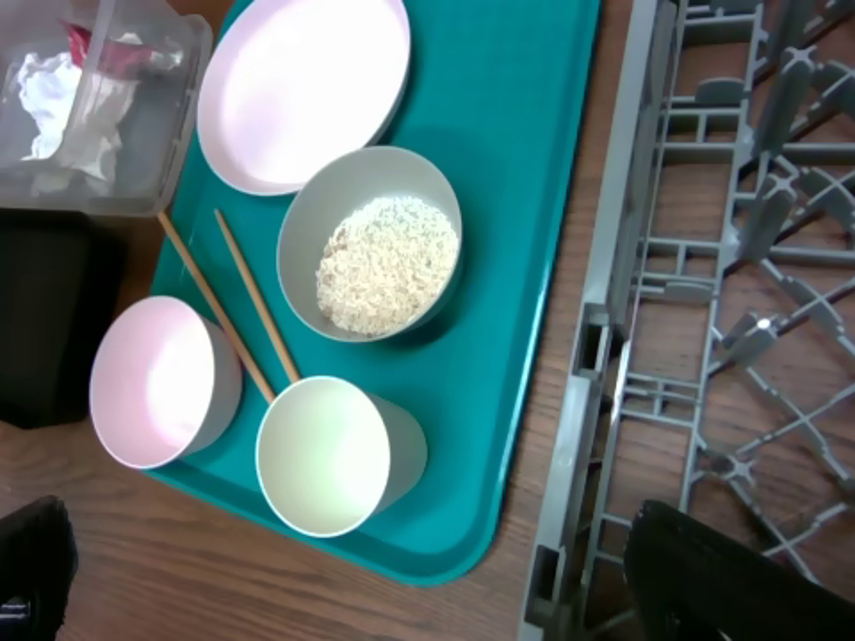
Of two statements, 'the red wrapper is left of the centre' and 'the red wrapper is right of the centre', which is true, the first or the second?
the first

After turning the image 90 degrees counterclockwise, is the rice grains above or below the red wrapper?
above

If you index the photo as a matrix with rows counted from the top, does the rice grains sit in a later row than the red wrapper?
yes

